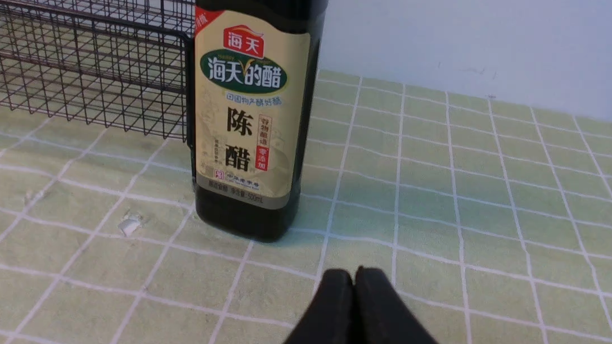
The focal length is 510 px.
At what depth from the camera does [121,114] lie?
451 mm

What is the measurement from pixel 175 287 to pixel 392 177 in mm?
204

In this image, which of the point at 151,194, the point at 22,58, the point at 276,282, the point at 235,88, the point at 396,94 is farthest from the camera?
the point at 396,94

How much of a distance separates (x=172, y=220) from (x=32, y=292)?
9.2cm

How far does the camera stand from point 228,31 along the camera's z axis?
25.4 cm

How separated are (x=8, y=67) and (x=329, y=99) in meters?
0.300

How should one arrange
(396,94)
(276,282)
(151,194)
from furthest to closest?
1. (396,94)
2. (151,194)
3. (276,282)

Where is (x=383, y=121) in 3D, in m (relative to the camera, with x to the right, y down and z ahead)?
(0.079, -0.051, 0.511)

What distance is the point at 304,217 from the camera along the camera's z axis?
37.6 cm

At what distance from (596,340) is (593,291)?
1.80 inches

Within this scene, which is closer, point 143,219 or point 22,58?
point 143,219

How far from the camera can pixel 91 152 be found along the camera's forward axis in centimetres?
40.7

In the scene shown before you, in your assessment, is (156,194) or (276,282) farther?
(156,194)

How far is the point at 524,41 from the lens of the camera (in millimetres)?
542

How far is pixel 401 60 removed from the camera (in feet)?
1.884

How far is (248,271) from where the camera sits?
0.327 m

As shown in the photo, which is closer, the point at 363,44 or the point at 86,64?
the point at 86,64

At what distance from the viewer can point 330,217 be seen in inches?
14.95

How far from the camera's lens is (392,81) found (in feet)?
1.932

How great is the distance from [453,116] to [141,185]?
1.074 ft

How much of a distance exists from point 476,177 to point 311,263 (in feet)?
0.633

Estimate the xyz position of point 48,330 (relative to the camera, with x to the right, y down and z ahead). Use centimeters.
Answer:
(-13.5, 8.3, 27.8)

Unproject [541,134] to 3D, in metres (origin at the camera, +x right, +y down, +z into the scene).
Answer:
(0.252, -0.041, 0.532)
